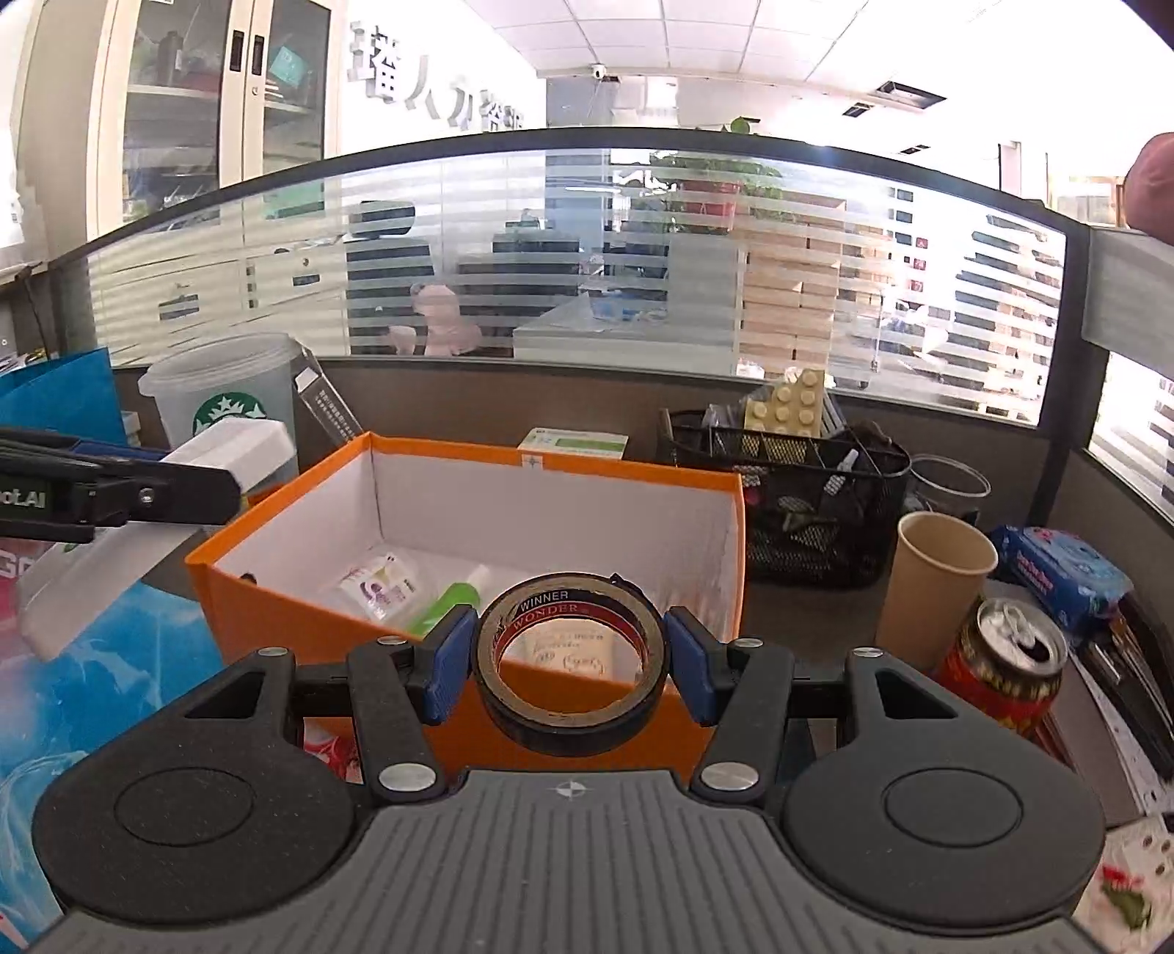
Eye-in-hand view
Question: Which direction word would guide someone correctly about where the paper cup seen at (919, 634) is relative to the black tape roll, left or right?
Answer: right

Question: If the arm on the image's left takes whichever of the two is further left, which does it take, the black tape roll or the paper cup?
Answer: the black tape roll

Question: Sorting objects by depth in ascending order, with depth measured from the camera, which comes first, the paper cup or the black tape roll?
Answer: the black tape roll

